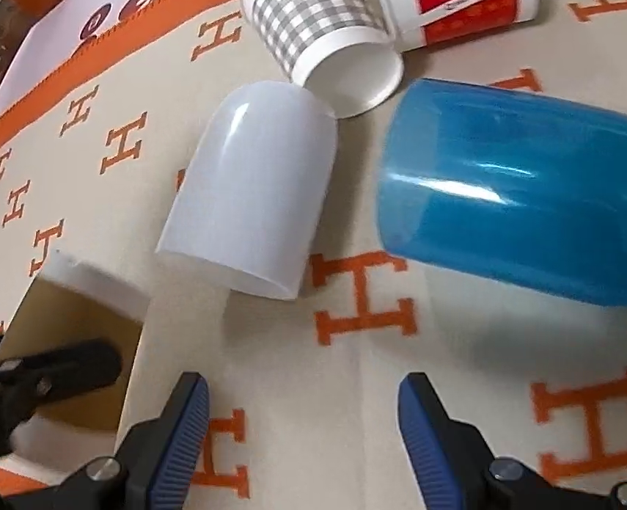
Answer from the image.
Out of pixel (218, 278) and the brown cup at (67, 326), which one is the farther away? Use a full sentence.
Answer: Comparing the brown cup at (67, 326) and pixel (218, 278), the more distant object is pixel (218, 278).
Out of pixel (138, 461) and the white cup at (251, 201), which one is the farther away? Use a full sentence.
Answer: Comparing the white cup at (251, 201) and pixel (138, 461), the more distant object is the white cup at (251, 201).
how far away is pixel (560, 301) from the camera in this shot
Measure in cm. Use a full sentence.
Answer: Pixel (560, 301) appears at a camera distance of 15.7cm.
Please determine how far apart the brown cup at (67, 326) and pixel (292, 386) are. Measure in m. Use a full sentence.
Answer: Measured point to point, the brown cup at (67, 326) and pixel (292, 386) are 0.100m apart.
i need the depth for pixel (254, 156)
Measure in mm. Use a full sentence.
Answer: The z-distance from the camera to pixel (254, 156) is 181mm.
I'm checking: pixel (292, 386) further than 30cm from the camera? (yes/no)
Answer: No
